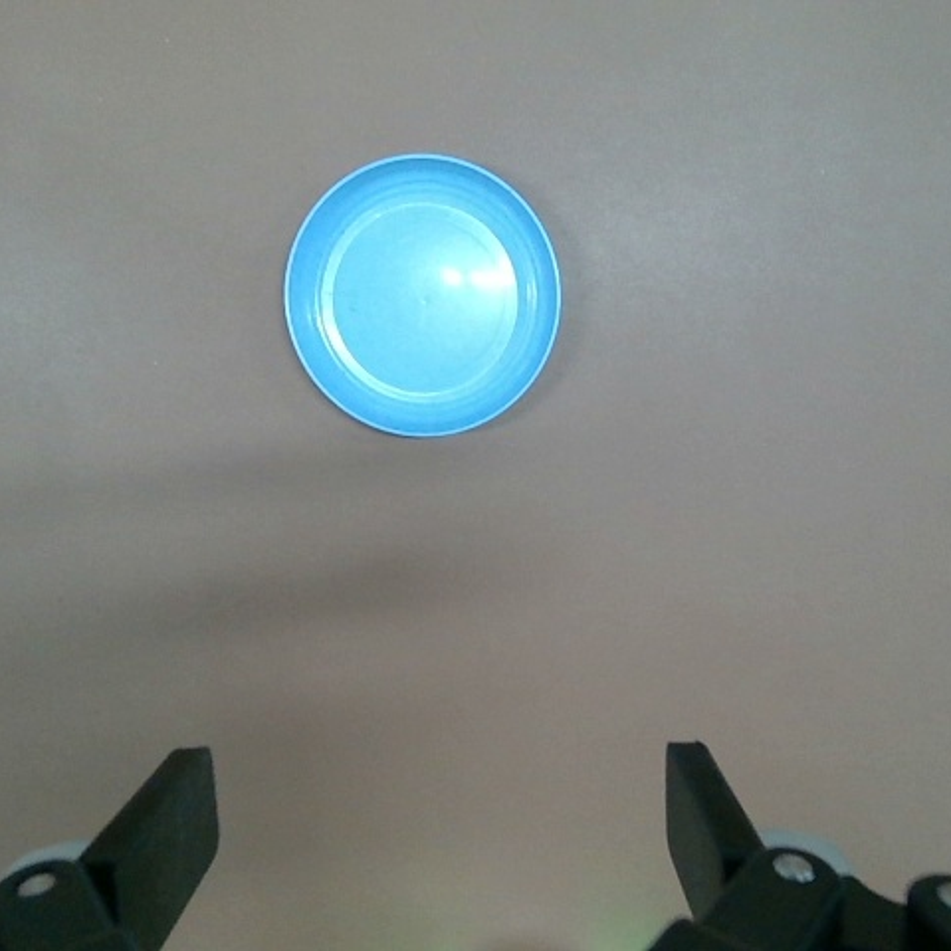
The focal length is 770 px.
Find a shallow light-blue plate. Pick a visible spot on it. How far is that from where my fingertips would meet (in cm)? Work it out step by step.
Where the fingertips would meet: at (441, 757), depth ≈ 16.4 cm
Shallow light-blue plate: at (422, 296), depth ≈ 55.9 cm
Forward = object depth − fingertip depth = 55.9 − 16.4 = 39.5 cm
Right of the fingertips ≈ -3.9 cm
Down from the fingertips ≈ -19.3 cm
Total distance = √(forward² + right² + down²) = √(39.5² + (-3.9)² + (-19.3)²) = 44.1 cm
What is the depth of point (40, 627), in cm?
61.7
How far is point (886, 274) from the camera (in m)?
0.56
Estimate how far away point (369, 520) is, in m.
0.60
